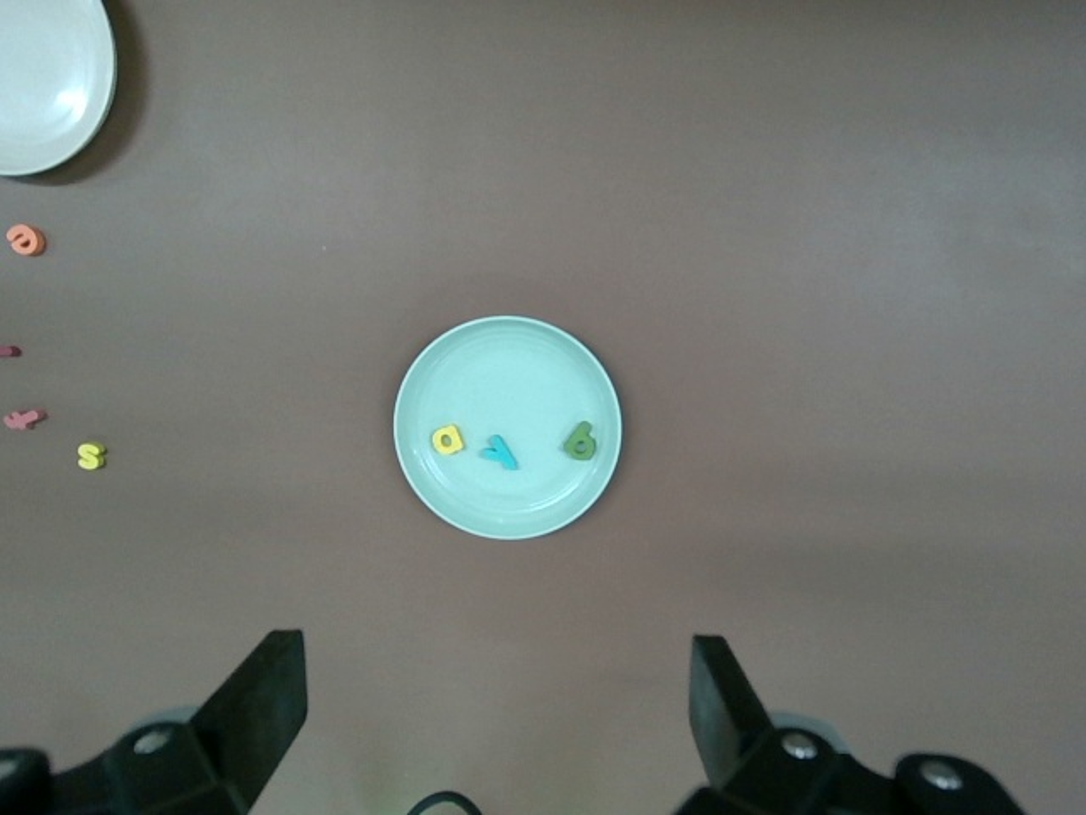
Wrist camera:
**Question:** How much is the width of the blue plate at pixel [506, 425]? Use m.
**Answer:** It's about 0.20 metres across.

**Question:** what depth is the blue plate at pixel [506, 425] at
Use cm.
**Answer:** I'd estimate 59 centimetres.

